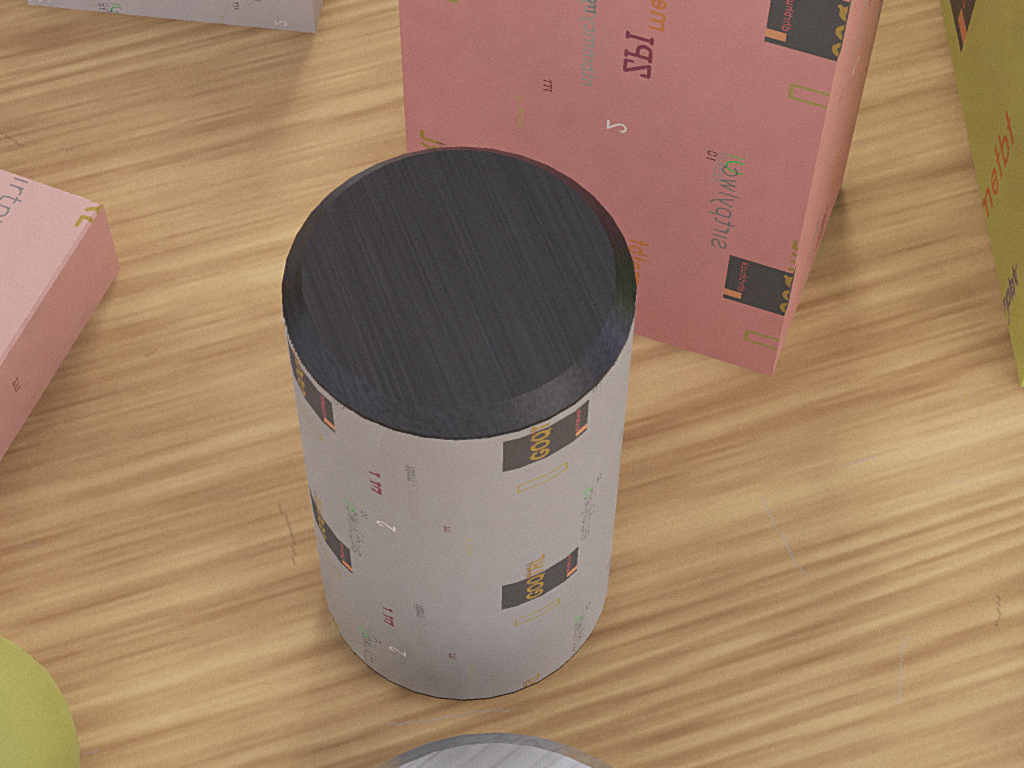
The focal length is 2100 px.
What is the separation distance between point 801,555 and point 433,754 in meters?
0.112

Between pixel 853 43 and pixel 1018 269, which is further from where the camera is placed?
pixel 1018 269

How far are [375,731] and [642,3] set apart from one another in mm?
170

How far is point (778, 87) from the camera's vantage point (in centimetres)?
43.3

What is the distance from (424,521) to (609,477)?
4.3 cm

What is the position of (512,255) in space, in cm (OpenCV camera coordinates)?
(0.0, -2.4, 38.9)

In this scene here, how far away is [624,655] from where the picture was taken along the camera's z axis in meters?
0.479

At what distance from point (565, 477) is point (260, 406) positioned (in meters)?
0.137

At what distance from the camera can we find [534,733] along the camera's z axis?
18.47 inches

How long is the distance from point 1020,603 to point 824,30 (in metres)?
0.152

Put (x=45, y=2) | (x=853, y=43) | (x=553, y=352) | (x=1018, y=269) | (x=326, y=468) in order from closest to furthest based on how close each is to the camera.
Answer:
(x=553, y=352)
(x=326, y=468)
(x=853, y=43)
(x=1018, y=269)
(x=45, y=2)

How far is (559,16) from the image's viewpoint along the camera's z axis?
1.443ft

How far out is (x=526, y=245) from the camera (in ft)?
1.281

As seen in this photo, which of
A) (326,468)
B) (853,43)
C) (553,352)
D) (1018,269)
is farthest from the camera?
(1018,269)

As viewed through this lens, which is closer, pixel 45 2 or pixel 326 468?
pixel 326 468

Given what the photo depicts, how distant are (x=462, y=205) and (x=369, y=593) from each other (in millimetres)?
91

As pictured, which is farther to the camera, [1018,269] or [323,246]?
[1018,269]

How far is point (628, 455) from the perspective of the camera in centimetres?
50.8

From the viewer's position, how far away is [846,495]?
502 mm

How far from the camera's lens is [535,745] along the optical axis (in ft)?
1.413

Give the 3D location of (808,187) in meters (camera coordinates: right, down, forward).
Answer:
(0.064, -0.043, 0.456)

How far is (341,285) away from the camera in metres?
0.385

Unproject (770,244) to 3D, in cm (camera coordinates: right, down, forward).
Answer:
(5.9, -3.2, 47.7)
